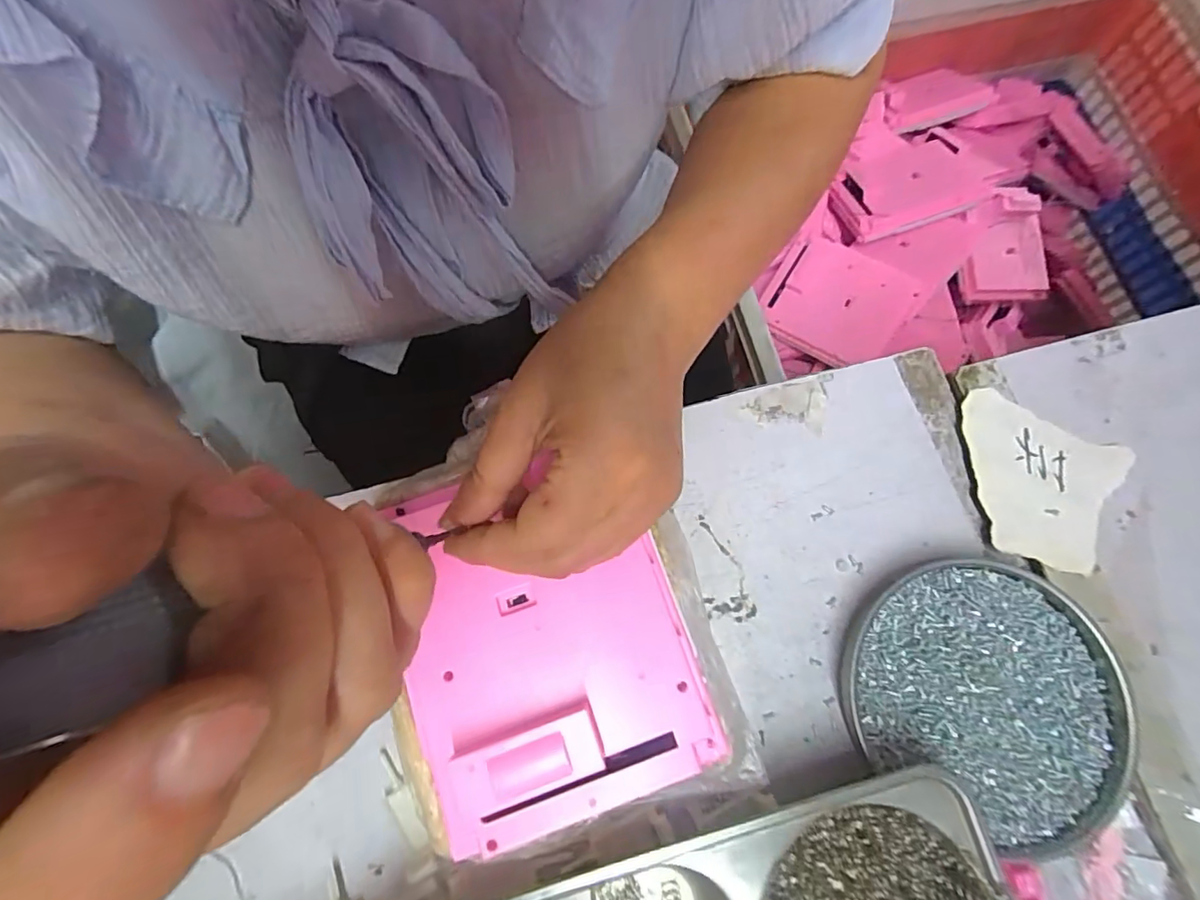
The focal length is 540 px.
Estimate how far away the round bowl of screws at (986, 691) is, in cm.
28.4
